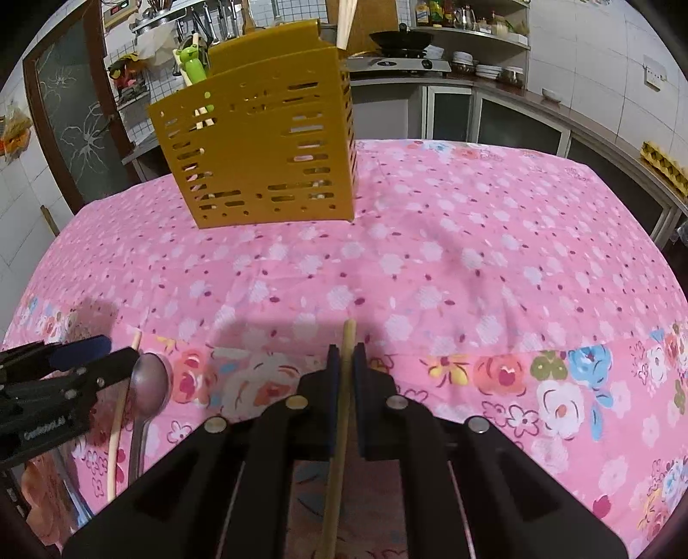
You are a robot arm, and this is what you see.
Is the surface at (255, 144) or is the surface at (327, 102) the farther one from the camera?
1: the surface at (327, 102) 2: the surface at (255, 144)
2
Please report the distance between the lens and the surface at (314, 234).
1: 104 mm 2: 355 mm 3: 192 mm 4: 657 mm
3
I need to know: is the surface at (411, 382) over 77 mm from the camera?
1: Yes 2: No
1
